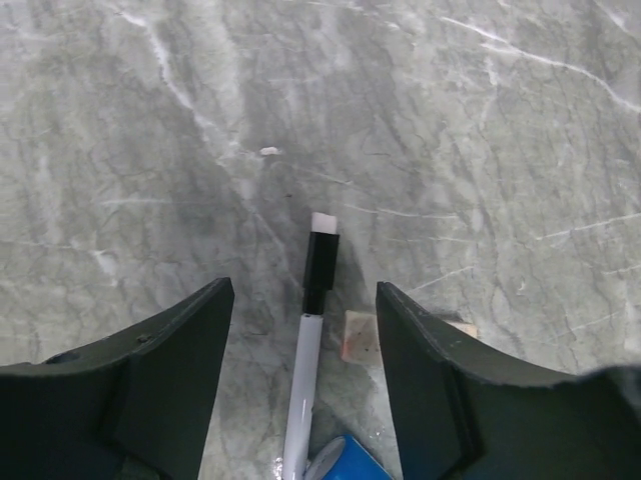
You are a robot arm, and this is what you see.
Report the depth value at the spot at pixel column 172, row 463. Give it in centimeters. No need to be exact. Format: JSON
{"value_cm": 9}
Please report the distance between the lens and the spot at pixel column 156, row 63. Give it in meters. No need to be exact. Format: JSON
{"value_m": 0.17}
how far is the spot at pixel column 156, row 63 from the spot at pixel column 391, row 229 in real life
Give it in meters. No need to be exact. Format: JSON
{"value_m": 0.13}
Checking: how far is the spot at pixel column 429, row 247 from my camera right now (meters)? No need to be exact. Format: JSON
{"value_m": 0.17}
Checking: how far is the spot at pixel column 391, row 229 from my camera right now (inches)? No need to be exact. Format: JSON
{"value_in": 7}
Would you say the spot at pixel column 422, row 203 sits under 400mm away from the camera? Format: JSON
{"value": true}
